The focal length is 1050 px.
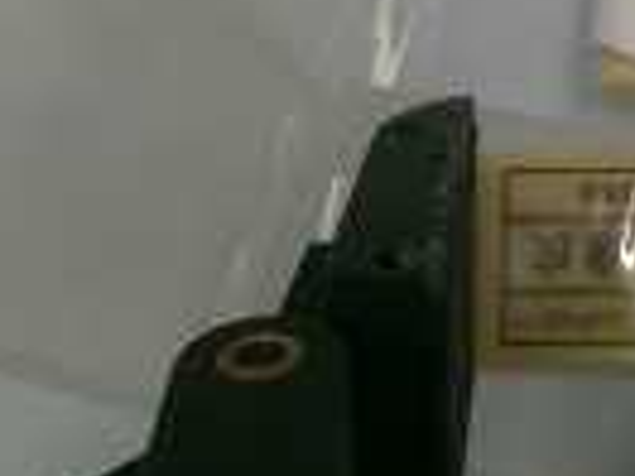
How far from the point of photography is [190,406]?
0.226ft

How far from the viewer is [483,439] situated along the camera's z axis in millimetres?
136

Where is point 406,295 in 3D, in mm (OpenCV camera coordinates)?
(6, 4, 74)

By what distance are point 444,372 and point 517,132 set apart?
0.075 m

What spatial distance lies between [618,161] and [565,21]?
5.6 centimetres

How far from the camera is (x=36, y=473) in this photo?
5.95 inches

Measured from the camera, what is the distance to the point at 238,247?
15.2 centimetres

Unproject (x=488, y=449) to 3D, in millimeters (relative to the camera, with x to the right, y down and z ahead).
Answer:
(22, 27, 135)

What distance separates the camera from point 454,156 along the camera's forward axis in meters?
0.091

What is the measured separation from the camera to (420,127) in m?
0.097

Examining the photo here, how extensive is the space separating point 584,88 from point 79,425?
0.082m

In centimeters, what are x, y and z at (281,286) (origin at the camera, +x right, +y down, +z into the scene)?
(-0.4, 0.6, 14.9)

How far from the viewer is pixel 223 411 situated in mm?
68

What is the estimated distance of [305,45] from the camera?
158 mm

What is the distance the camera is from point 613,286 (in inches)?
3.74
